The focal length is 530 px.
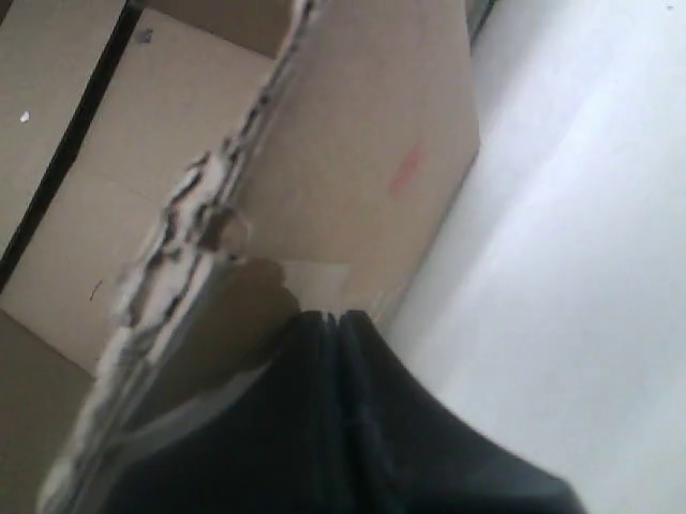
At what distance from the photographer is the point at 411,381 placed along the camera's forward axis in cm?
8.8

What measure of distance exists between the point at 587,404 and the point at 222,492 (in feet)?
0.68

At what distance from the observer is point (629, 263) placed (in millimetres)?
218

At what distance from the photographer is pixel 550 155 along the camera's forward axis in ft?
0.76

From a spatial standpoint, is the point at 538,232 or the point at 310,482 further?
the point at 538,232

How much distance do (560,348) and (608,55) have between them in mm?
127

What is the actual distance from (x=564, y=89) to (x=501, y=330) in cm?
10.9

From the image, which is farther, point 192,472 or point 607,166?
point 607,166

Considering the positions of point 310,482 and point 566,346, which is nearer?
point 310,482

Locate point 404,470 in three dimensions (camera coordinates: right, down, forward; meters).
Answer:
(0.007, 0.026, 0.058)

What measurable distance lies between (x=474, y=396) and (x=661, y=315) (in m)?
0.08

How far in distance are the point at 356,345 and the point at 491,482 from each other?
0.04m

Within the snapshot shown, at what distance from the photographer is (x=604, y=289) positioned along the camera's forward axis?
22.0cm

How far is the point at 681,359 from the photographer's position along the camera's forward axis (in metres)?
0.21

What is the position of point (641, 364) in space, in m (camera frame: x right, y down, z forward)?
(0.120, 0.052, 0.212)

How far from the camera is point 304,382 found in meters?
0.08

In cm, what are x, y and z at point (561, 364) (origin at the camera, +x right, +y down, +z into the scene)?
(9.2, 5.5, 22.2)

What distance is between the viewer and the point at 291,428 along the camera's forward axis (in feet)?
0.23

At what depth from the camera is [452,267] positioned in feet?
0.79

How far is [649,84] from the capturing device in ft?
0.73

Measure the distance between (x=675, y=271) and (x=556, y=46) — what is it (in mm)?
108
